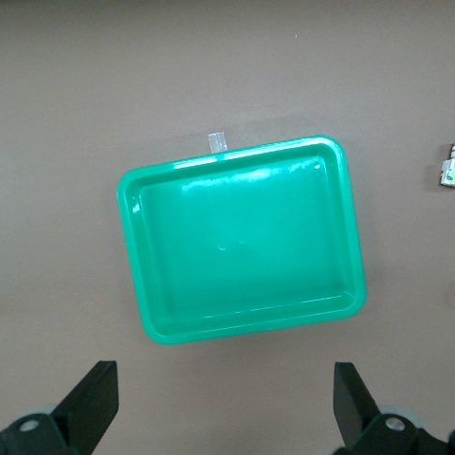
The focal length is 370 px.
claw tip to the green tray at (242, 241) distance (inches) ... 15.6
